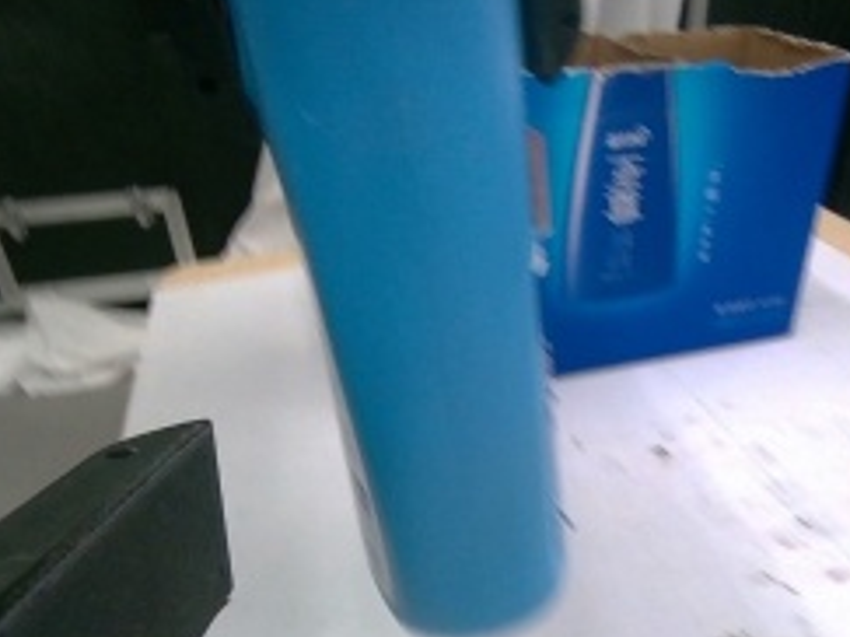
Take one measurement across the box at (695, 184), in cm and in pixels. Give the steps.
Actual size: about 18.7 cm
Edge pixels: (686, 34), (705, 345)
Size in pixels = sqrt((705 - 686)^2 + (345 - 34)^2) = 312 px
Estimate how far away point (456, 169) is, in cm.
11.4
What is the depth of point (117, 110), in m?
1.670
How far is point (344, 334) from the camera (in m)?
0.129
